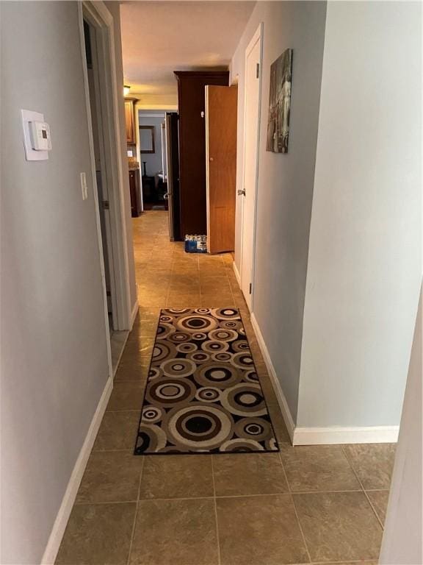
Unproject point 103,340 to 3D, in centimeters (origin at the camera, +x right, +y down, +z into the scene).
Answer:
(-58, 31, 218)

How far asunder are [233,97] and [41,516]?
449 centimetres

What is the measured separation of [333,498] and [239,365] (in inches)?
42.6

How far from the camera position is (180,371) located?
250 centimetres

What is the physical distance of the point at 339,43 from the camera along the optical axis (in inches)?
55.1

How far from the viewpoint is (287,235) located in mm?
2006

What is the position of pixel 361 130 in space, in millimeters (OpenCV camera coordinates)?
(555, -560, 1483)

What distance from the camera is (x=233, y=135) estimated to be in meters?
4.78

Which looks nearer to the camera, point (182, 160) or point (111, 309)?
point (111, 309)

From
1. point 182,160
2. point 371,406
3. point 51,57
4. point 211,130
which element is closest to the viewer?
point 51,57

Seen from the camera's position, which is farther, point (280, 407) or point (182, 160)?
point (182, 160)

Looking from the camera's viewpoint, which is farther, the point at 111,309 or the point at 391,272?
the point at 111,309

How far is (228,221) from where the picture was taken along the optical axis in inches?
200

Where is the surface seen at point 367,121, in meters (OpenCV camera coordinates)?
(0.57, -0.59, 1.48)

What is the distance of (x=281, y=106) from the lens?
6.61 ft

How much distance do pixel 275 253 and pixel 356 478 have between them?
3.93 feet

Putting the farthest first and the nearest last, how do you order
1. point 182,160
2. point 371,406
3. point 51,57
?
point 182,160, point 371,406, point 51,57

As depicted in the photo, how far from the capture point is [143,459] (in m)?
1.79

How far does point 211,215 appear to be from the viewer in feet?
16.4

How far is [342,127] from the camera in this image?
1480 millimetres

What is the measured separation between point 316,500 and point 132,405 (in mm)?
1047

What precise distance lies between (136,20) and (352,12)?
257cm

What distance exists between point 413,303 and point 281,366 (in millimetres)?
758
